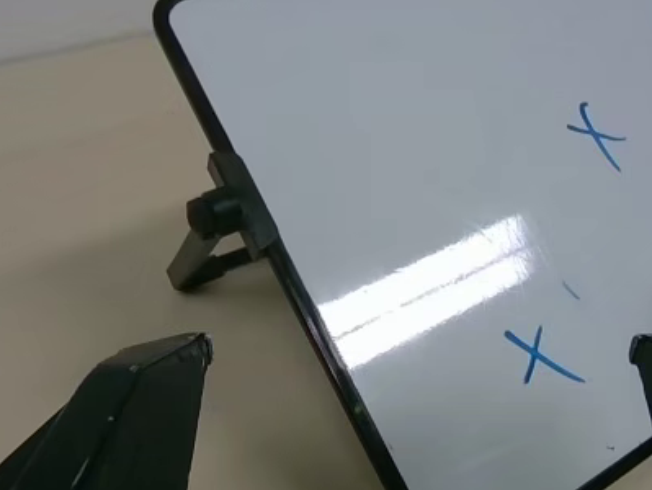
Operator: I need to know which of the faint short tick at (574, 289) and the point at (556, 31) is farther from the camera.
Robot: the point at (556, 31)
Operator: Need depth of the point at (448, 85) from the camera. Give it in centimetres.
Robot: 23.0 centimetres
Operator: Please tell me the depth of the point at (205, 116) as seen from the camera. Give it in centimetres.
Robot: 20.2 centimetres
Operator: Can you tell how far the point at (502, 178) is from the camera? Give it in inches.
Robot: 8.7 inches
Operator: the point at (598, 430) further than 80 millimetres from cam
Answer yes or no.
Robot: yes
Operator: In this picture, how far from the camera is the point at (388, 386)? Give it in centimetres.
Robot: 18.2 centimetres
